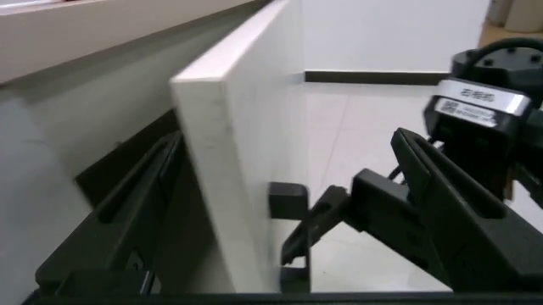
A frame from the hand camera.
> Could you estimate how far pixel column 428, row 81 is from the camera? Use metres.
Approx. 1.6 metres
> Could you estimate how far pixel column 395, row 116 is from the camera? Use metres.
Approx. 1.4 metres
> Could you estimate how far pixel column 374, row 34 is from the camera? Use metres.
Approx. 1.5 metres
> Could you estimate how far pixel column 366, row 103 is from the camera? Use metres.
Approx. 1.5 metres
